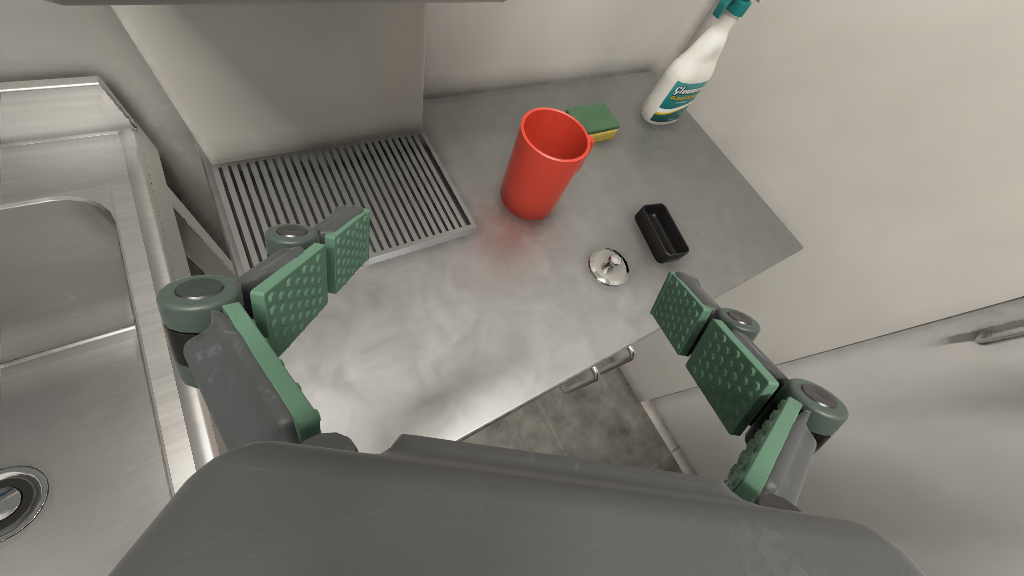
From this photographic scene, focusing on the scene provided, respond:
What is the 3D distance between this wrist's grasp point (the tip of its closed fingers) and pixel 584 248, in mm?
417

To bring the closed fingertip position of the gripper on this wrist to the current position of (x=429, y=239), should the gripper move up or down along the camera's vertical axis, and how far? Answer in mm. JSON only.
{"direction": "up", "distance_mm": 54}

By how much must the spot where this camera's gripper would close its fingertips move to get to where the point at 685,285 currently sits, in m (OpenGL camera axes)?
(0.072, -0.010, 0.011)

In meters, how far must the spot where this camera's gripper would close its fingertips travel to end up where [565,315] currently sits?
0.349

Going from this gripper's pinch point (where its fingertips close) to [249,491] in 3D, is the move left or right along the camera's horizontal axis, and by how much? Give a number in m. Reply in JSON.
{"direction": "left", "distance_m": 0.031}

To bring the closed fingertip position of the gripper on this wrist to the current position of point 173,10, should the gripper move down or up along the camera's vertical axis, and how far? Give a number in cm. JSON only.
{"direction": "up", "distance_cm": 23.2}

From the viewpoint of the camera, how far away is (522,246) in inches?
21.25

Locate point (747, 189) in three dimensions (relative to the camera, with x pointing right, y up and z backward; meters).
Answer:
(0.486, 0.203, -0.749)

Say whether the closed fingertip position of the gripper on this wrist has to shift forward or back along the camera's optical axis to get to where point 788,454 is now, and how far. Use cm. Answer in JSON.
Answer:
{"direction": "back", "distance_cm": 8.7}

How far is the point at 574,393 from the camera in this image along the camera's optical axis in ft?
4.560

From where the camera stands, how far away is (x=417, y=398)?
16.18 inches

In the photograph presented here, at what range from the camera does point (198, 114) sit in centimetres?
39.7

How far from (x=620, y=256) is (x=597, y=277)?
0.061m

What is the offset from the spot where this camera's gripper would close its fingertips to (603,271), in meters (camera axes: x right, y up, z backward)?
(0.135, 0.014, -0.379)

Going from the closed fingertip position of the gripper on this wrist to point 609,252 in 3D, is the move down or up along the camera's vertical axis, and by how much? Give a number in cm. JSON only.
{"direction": "up", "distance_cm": 4.5}

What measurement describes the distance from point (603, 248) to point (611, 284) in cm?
6.3

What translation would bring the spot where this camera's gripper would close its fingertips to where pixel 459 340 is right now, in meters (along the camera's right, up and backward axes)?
(-0.070, -0.077, -0.283)

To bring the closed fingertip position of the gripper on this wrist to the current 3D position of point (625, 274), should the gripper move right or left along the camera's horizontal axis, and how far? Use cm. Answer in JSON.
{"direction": "right", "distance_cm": 17.1}

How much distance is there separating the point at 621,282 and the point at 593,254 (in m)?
0.060

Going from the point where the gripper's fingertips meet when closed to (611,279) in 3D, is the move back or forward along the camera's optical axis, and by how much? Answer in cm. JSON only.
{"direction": "forward", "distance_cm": 37.7}
